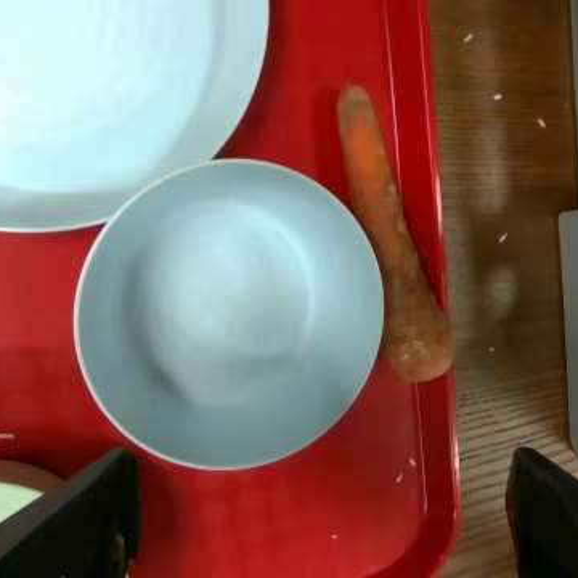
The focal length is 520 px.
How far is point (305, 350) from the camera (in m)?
0.252
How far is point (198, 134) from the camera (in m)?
0.220
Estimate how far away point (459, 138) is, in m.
0.284
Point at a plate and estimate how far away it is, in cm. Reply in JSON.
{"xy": [8, 109], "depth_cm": 20.0}
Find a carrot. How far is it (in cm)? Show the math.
Position in the image: (418, 336)
Opposite edges: (362, 89), (425, 379)
Size in the image = √((425 - 362)² + (379 - 89)²) = 297 px
True size ≈ 13.9 cm
Depth = focal length · true size / size in the image = 520 · 13.9 / 297 = 24.3 cm
